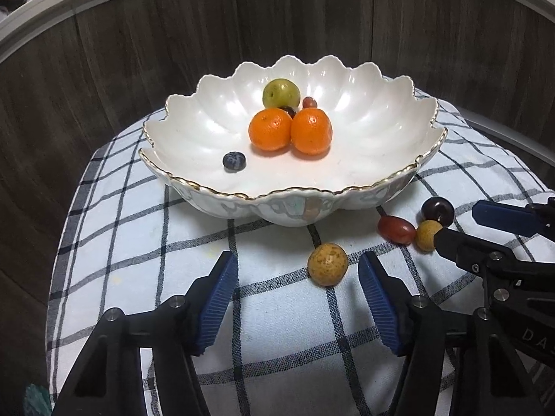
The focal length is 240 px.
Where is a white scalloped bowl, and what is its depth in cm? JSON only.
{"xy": [385, 134], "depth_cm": 24.0}
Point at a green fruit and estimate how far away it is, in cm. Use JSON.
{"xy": [280, 92], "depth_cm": 26.5}
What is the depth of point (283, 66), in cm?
30.7
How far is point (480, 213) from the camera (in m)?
0.13
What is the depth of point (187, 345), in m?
0.06
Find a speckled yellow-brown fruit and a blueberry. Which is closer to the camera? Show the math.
Speckled yellow-brown fruit: at (327, 263), depth ≈ 13.4 cm
Blueberry: at (235, 160), depth ≈ 21.5 cm
Compare the depths: 13.4 < 21.5
Answer: speckled yellow-brown fruit
